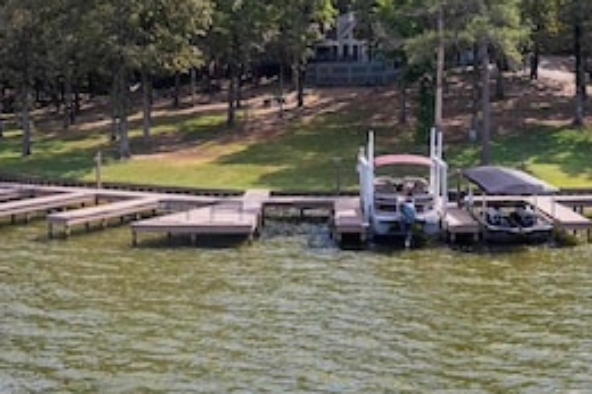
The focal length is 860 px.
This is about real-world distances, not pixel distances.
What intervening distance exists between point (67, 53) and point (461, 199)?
25136 mm

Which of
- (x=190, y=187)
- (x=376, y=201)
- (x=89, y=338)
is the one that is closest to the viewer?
(x=89, y=338)

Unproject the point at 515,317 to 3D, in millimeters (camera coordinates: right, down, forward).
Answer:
(5699, 3071, 22932)

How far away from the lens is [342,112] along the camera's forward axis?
204ft

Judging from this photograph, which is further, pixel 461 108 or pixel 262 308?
pixel 461 108

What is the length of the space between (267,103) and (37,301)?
46.0 meters

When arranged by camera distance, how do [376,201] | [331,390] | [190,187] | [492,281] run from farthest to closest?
[190,187]
[376,201]
[492,281]
[331,390]

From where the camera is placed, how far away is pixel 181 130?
5965 centimetres

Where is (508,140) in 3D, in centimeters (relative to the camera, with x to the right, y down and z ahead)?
(1288, -351, 5214)

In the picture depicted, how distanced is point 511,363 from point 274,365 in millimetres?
5216

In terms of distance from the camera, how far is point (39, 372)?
19.2 m

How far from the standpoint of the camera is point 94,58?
49599mm

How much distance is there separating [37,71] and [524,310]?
3813 cm

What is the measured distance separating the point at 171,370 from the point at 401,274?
10.7m

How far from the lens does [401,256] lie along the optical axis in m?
30.7

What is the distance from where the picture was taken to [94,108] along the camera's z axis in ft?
241

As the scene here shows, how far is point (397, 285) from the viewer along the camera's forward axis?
26.4 meters

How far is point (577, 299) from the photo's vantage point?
24.6m

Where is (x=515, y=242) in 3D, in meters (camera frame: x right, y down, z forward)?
(8.13, 1.62, 32.37)

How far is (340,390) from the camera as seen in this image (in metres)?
18.1

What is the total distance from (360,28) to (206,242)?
31.2 metres

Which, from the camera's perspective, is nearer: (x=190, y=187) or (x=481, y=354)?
(x=481, y=354)

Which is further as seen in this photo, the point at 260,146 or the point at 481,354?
the point at 260,146
